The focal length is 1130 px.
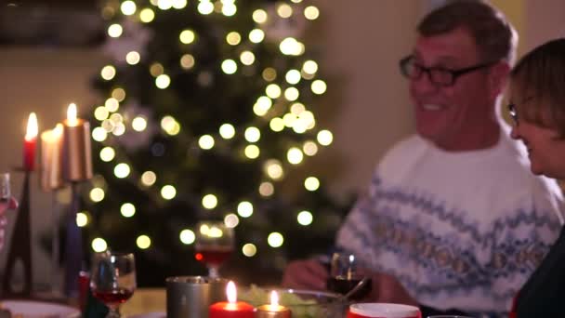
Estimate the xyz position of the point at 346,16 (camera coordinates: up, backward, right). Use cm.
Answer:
(72, -570, 32)

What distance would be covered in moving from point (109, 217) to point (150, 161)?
281 mm

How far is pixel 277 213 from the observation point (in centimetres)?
464

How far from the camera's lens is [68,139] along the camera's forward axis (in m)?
2.59

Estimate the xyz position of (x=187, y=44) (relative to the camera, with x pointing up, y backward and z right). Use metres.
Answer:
(0.46, -4.51, -0.38)

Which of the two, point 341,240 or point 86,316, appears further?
point 341,240

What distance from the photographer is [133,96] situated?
4500 mm

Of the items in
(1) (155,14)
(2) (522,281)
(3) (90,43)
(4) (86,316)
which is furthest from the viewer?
(3) (90,43)

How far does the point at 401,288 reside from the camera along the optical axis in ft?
8.30

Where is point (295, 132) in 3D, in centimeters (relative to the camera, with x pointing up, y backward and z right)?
(11, -456, 5)

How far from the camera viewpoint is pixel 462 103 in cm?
275

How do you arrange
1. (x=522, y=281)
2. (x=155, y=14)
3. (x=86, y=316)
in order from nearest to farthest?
(x=86, y=316)
(x=522, y=281)
(x=155, y=14)

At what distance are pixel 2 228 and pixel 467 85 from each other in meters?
1.16

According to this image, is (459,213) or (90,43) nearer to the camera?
(459,213)

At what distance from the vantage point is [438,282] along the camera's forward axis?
8.89ft

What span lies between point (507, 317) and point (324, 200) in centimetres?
215

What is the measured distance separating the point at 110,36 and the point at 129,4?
16 centimetres

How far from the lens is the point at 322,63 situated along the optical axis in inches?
215

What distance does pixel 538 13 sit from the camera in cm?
344

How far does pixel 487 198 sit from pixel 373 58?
10.1 feet

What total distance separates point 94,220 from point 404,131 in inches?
73.4

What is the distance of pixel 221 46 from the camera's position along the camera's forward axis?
4516mm

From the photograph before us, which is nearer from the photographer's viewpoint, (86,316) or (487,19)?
(86,316)
